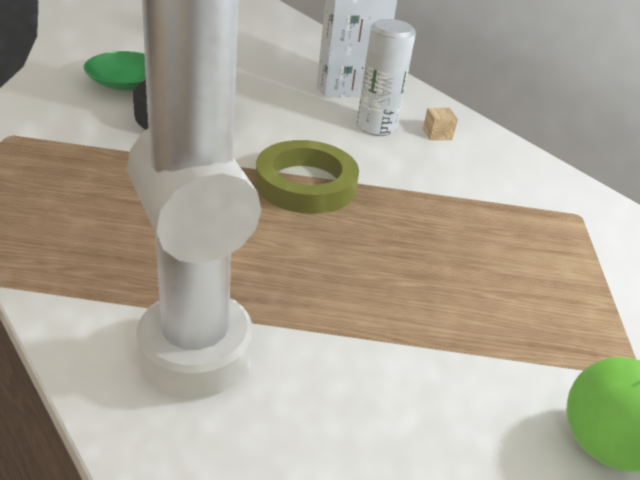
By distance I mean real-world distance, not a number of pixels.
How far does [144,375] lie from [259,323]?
0.106 meters

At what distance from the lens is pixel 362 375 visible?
1.706ft

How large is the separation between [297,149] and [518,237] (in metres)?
0.260

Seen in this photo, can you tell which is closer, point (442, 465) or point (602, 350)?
point (442, 465)

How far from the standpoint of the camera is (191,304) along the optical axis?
45.0 cm

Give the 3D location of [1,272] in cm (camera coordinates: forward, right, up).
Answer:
(57.1, -27.6, -2.8)

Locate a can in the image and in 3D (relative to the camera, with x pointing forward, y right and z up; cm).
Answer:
[385,76], at (78.3, 7.8, 19.4)

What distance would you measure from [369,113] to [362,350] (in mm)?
372

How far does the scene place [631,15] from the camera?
0.861 meters

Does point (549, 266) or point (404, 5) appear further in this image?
point (404, 5)

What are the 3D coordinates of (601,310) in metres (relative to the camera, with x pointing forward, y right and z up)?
(0.611, 0.261, -0.065)

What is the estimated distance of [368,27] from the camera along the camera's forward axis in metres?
0.861

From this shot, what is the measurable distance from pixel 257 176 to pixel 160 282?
0.271m

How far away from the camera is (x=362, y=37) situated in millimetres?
867

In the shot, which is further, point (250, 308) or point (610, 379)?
point (250, 308)

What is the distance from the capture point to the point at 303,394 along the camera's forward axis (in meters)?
0.499

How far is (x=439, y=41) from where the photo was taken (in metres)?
1.136

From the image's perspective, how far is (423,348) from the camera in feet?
1.804
